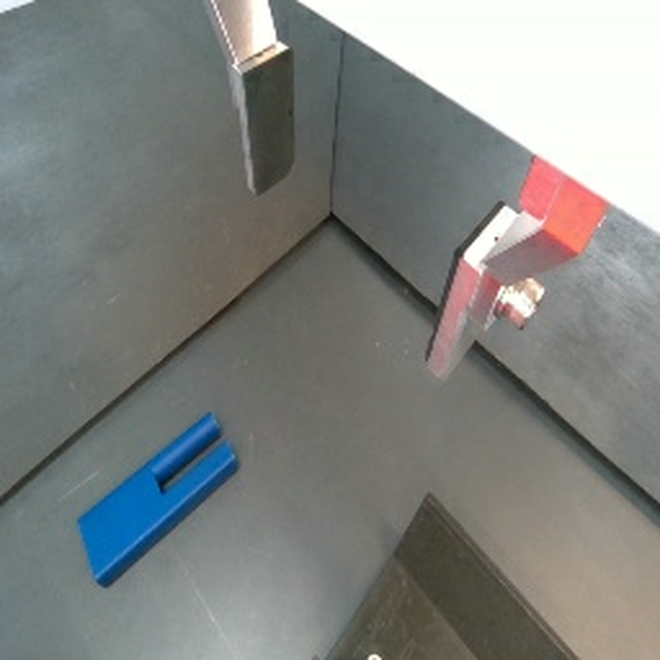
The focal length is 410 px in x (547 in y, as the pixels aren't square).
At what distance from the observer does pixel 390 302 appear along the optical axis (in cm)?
36.8

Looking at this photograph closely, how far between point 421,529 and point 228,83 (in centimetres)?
30.7

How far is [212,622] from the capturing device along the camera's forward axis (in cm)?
24.9

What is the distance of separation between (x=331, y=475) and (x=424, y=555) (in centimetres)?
7.6

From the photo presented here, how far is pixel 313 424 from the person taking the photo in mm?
312

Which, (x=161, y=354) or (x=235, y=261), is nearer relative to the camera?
(x=161, y=354)

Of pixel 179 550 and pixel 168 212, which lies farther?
pixel 168 212

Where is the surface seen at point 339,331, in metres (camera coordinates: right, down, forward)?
(0.014, -0.001, 0.353)

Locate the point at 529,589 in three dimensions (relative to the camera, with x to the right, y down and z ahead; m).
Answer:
(0.134, 0.125, 0.258)

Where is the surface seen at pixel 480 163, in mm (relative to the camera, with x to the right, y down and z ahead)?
(133, -106, 337)

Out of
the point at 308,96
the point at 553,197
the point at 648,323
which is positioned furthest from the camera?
the point at 308,96

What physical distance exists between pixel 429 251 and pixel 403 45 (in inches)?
11.35

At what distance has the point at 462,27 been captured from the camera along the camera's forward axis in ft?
0.233

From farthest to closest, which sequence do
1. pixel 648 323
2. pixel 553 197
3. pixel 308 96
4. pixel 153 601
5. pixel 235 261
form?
1. pixel 308 96
2. pixel 235 261
3. pixel 648 323
4. pixel 153 601
5. pixel 553 197

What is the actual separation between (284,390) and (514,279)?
0.243m

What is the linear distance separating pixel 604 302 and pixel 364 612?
236 millimetres

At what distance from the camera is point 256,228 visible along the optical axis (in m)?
0.367

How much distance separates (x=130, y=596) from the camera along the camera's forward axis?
255 mm

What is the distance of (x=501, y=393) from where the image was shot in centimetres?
32.5

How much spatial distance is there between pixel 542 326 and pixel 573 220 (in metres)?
0.254

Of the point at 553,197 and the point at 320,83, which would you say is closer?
the point at 553,197

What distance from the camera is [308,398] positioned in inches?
12.69

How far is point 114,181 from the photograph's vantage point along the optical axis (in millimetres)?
305
